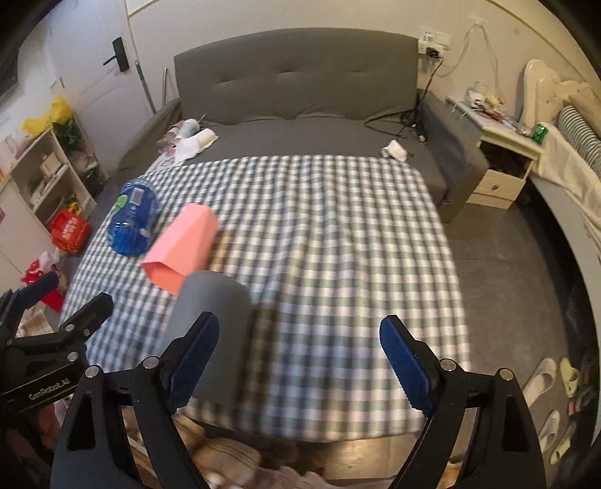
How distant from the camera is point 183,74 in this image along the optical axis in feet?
2.686

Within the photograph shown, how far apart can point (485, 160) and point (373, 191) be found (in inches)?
21.78

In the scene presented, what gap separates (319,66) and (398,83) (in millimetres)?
355

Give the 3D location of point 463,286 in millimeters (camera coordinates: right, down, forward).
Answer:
(636, 158, 728)

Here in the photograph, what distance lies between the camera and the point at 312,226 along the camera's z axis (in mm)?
281

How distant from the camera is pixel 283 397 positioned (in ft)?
0.553

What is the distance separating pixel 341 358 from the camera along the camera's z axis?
0.188m

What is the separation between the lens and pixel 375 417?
0.493ft

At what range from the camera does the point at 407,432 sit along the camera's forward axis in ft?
0.447

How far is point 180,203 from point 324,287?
0.263 meters

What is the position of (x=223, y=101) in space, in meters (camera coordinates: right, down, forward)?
(-0.371, -0.698, 0.924)

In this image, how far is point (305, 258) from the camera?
254 mm

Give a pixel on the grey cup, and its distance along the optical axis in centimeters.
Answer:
(230, 333), 16.0 centimeters

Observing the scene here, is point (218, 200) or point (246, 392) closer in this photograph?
point (246, 392)

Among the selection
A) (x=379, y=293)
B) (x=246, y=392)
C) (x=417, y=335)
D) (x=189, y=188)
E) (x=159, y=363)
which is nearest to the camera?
(x=159, y=363)

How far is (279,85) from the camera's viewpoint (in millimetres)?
863

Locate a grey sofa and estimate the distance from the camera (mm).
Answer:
(297, 75), 827 mm

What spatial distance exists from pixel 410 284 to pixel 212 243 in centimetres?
23.7

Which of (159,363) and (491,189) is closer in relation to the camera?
(159,363)
